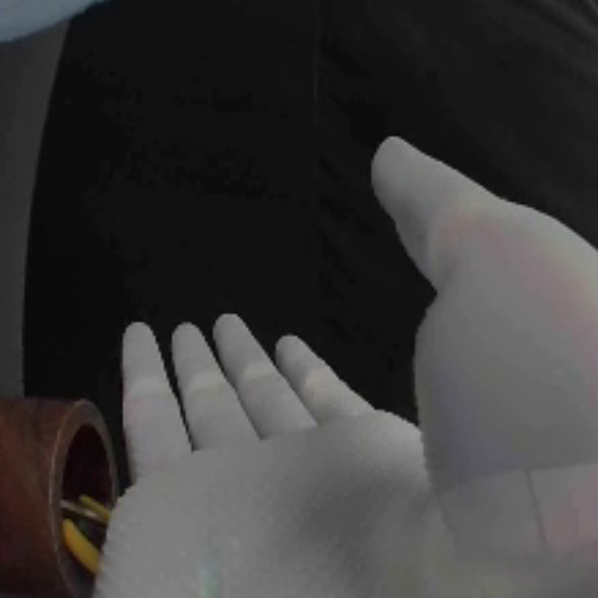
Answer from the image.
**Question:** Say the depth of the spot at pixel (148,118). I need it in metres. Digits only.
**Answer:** 0.611

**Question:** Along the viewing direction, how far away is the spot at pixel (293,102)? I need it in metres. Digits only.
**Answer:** 0.661

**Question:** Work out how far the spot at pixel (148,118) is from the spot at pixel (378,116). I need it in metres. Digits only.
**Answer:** 0.443

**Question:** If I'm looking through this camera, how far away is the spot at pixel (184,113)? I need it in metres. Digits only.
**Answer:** 0.622

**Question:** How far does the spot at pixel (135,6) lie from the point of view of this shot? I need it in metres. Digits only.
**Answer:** 0.615

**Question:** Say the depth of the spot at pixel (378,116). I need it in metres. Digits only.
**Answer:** 0.697

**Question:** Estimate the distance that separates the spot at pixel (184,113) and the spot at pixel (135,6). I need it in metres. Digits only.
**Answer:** 0.225

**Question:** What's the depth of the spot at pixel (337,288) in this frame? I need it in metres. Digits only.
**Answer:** 0.653

